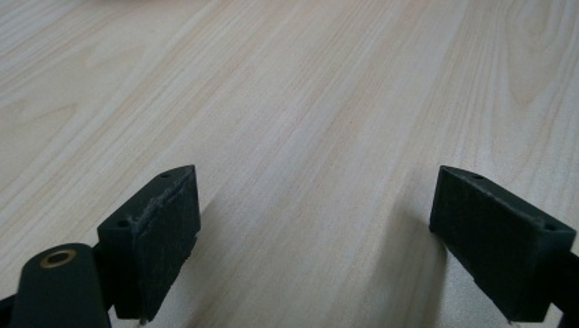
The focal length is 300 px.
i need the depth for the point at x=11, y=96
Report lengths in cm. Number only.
13.1
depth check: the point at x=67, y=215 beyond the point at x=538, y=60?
no
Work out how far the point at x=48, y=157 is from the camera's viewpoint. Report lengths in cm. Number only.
11.7
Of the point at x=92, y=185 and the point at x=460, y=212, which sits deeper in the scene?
point at x=92, y=185
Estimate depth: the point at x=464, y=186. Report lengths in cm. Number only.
7.6
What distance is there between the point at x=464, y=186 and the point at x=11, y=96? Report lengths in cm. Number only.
18.1
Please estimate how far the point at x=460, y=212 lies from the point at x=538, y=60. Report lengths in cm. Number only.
11.7
